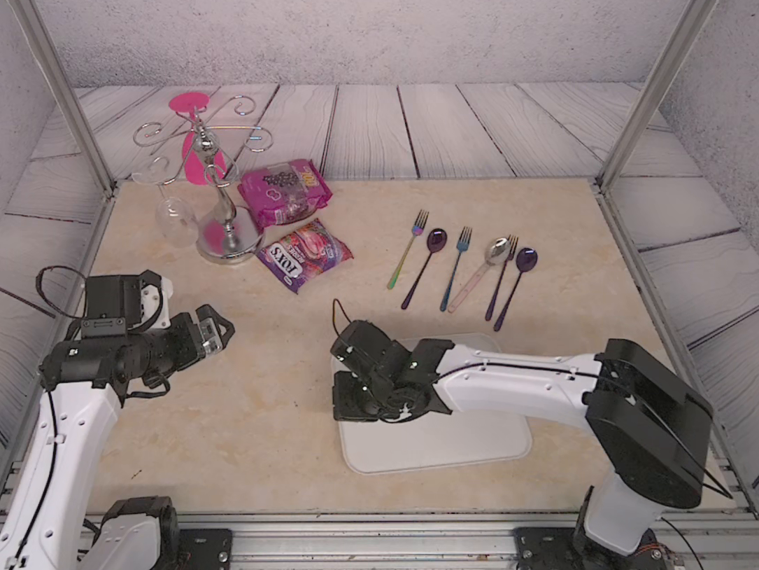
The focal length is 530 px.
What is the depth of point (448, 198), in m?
1.212
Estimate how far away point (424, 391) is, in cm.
61.6
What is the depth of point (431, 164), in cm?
124.2
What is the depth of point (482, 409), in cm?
58.5
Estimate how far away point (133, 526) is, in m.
0.615
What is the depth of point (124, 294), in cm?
62.2
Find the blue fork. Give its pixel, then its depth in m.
(464, 237), 1.126 m
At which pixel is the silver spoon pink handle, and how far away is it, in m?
(497, 252), 1.083 m
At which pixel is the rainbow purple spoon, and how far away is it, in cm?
(436, 241), 110.9 cm
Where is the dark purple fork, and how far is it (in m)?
(512, 241), 1.110 m
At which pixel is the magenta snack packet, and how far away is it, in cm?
(290, 190), 113.3 cm
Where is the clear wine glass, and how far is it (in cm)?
(177, 224), 94.5 cm
